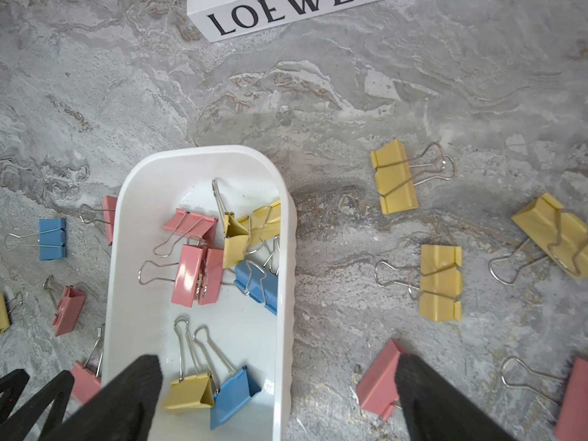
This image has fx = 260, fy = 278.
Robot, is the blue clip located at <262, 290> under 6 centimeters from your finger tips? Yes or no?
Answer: no
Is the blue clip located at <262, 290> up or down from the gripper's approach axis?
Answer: down
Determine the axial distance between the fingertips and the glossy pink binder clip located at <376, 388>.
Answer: 6.0 centimeters
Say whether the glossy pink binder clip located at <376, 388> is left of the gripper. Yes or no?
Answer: no
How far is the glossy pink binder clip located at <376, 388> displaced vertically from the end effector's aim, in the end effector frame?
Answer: down by 10.6 centimeters
